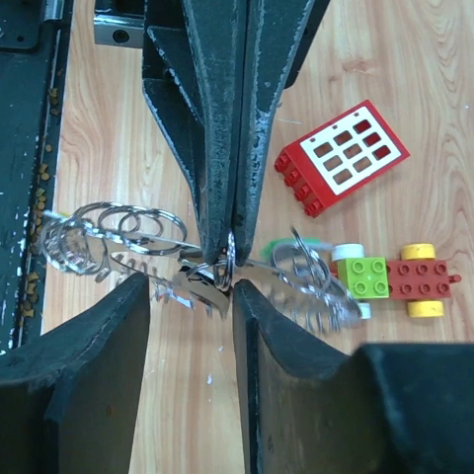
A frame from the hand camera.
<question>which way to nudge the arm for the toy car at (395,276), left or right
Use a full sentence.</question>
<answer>Compared with the jaws, the toy car at (395,276) is off to the right.</answer>
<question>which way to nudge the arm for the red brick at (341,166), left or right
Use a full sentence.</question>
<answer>Compared with the jaws, the red brick at (341,166) is off to the right.</answer>
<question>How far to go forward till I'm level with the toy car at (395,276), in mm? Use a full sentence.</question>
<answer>The toy car at (395,276) lies ahead of the gripper tips, along the gripper axis, by 115mm.</answer>
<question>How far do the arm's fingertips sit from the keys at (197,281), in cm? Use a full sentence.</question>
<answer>The distance from the fingertips to the keys at (197,281) is 1.2cm.</answer>
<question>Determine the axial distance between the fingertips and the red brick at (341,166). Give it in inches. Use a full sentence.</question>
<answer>The along-axis distance from the fingertips to the red brick at (341,166) works out to 7.7in.</answer>
